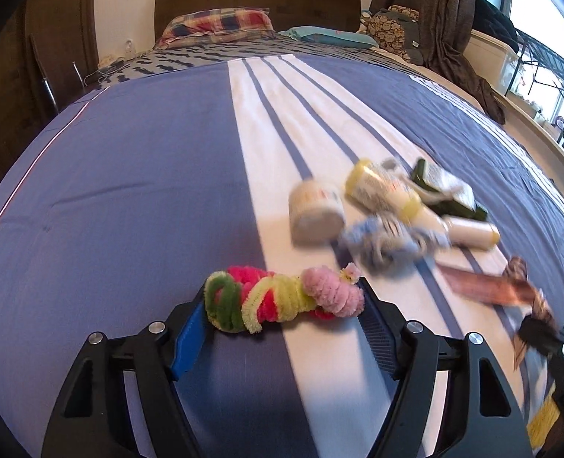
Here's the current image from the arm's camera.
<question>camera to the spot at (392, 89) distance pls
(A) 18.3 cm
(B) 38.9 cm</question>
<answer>(B) 38.9 cm</answer>
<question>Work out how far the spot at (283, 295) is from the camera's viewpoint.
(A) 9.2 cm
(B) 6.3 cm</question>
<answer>(A) 9.2 cm</answer>
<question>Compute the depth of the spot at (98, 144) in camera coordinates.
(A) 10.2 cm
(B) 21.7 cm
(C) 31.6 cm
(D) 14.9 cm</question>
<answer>(B) 21.7 cm</answer>
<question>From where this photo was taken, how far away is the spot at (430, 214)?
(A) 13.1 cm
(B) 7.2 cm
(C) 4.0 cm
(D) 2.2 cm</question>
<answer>(A) 13.1 cm</answer>
